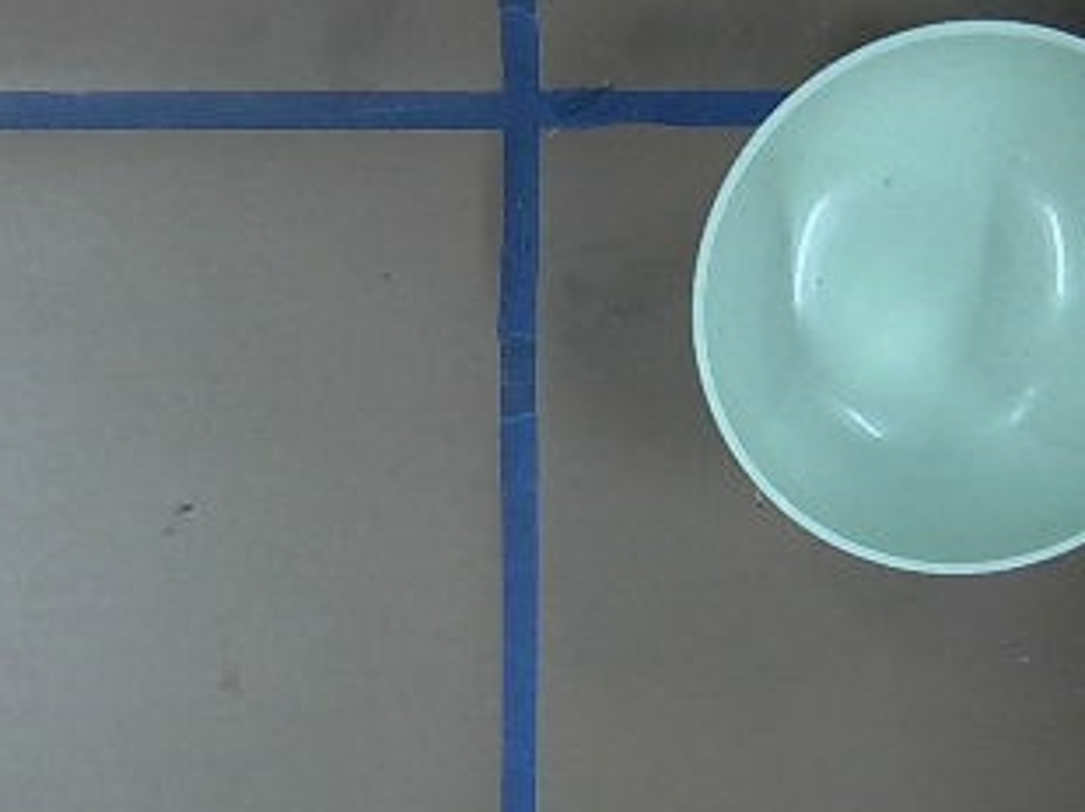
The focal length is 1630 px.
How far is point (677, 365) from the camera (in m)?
0.452
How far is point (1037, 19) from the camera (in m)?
0.438
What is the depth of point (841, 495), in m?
0.420
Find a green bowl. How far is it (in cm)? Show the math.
Position in the image: (971, 295)
Opposite edges: (969, 22), (969, 572)
Size in the image = 572 − 22 = 550 px
True size ≈ 13.5 cm
Distance = focal length × true size / size in the image = 1630 × 13.5 / 550 = 40.0 cm
